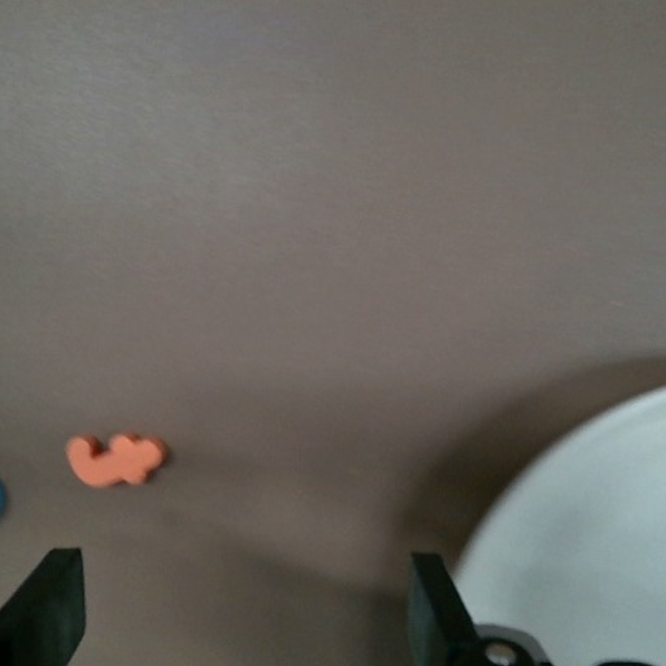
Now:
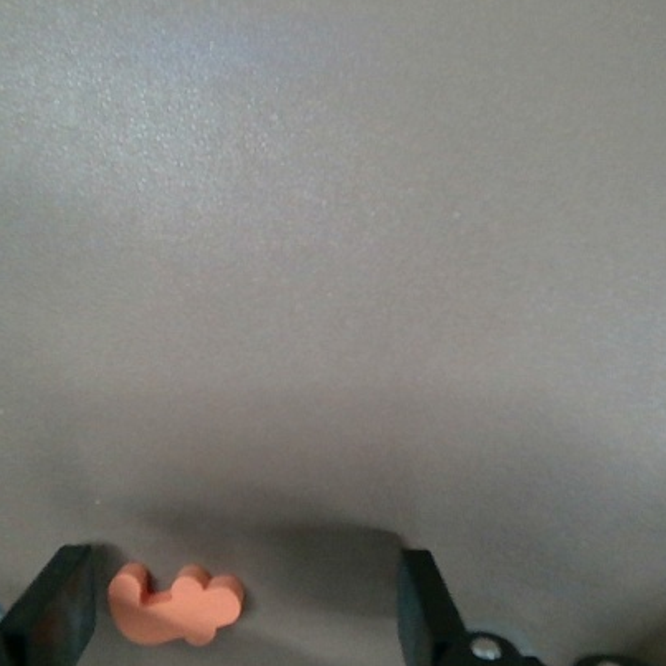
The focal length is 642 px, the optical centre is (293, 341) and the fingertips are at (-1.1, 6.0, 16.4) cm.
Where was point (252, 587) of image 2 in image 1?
[171, 441]
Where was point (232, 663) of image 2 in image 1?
[160, 495]
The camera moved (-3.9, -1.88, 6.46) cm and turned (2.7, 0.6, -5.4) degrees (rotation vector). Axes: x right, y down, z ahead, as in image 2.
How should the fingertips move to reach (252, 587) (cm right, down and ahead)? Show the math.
Match in image 1: (171, 441)
Lens distortion: small
With the camera's turn undone = (171, 441) rotated by (-2.7, -0.6, 5.4) degrees = (153, 460)
Shift in y = 460 - 587 = -127 px
Pixels from centre = 460 - 341 = 119 px
Depth = (focal length * move down - pixels from centre * move ahead) / shift = (642 * (-1.88) - 119 * 6.46) / (-127) = (-1206.96 - 768.74) / (-127) = -1975.7 / (-127) = 15.6 cm
Right of the camera = (x - centre x) * depth / focal length = (252 - 293) * 15.6 / 642 = -1.0 cm
Down from the camera = (y - centre y) * depth / focal length = (587 - 341) * 15.6 / 642 = 6.0 cm
Offset = (right, down, depth) - fingertips = (-1.0, 6.0, 15.6) - (-1.1, 6.0, 16.4) = (0.1, 0.0, -0.8) cm
If I closed now, would that point be between the fingertips? yes
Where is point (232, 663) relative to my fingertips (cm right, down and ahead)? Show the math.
Match in image 1: (160, 495)
Lens distortion: small
With the camera's turn undone = (160, 495) rotated by (-2.7, -0.6, 5.4) degrees = (136, 514)
Shift in y = 514 - 663 = -149 px
Pixels from centre = 514 - 341 = 173 px
Depth = (focal length * move down - pixels from centre * move ahead) / shift = (642 * (-1.88) - 173 * 6.46) / (-149) = (-1206.96 - 1117.58) / (-149) = -2324.54 / (-149) = 15.6 cm
Right of the camera = (x - centre x) * depth / focal length = (232 - 293) * 15.6 / 642 = -1.5 cm
Down from the camera = (y - centre y) * depth / focal length = (663 - 341) * 15.6 / 642 = 7.8 cm
Offset = (right, down, depth) - fingertips = (-1.5, 7.8, 15.6) - (-1.1, 6.0, 16.4) = (-0.4, 1.8, -0.8) cm
If I closed now, would that point be between the fingertips? no
